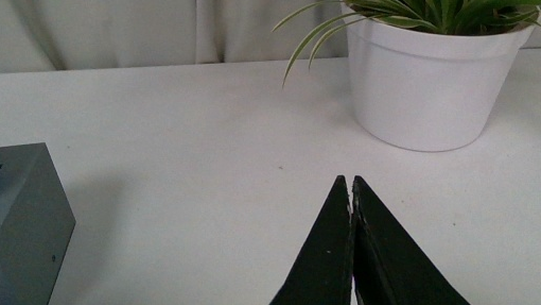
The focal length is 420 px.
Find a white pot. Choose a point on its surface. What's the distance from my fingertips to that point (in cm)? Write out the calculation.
Where the fingertips would meet: at (336, 185), depth ≈ 10.0 cm
White pot: at (424, 89), depth ≈ 36.7 cm
Ahead = object depth − fingertip depth = 36.7 − 10.0 = 26.7 cm
Right of the fingertips ≈ 9.7 cm
Down from the fingertips ≈ -2.3 cm
Total distance = √(ahead² + right² + down²) = √(26.7² + 9.7² + (-2.3)²) = 28.5 cm
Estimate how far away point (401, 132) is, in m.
0.406
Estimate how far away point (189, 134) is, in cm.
43.8
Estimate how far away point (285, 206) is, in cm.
35.1
